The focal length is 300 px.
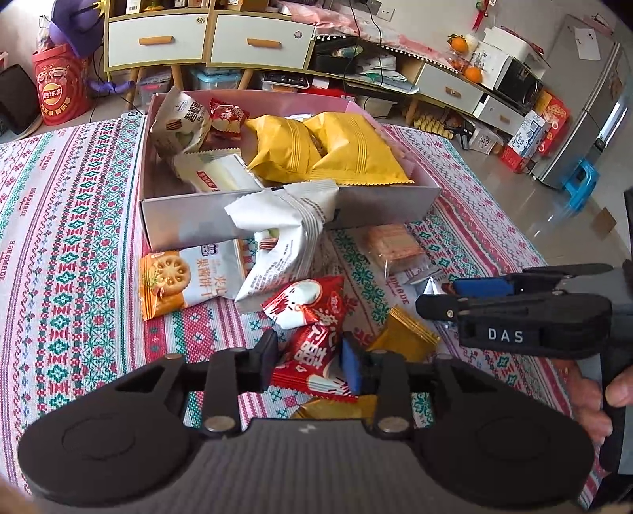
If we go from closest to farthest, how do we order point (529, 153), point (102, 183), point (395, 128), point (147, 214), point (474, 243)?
point (147, 214), point (102, 183), point (474, 243), point (395, 128), point (529, 153)

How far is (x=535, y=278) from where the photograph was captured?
0.17 metres

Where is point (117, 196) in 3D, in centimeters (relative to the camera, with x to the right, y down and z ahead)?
(-16.5, -6.5, 21.1)

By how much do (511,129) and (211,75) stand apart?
179.7cm

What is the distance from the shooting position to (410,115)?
133.7cm

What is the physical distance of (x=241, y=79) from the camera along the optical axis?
3.200 ft

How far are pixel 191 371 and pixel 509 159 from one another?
7.217 feet

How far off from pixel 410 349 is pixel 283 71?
122.5 cm

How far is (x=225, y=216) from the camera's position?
18.7cm

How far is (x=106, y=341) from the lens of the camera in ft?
0.47

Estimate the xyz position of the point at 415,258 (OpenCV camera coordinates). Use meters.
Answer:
(0.085, -0.010, 0.222)

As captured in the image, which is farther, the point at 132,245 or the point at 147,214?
the point at 132,245

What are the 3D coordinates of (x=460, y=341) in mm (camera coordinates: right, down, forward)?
(82, 38, 139)

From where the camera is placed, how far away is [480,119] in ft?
4.42

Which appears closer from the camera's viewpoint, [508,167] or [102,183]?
[102,183]

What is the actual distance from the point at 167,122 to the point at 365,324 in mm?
217

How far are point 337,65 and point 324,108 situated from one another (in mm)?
882

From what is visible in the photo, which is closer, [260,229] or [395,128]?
[260,229]

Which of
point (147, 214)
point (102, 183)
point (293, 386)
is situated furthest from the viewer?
point (102, 183)

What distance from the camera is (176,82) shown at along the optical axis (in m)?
0.89

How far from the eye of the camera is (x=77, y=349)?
5.22 inches

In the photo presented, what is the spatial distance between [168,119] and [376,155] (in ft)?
0.56

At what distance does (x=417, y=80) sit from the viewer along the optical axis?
1.09 metres
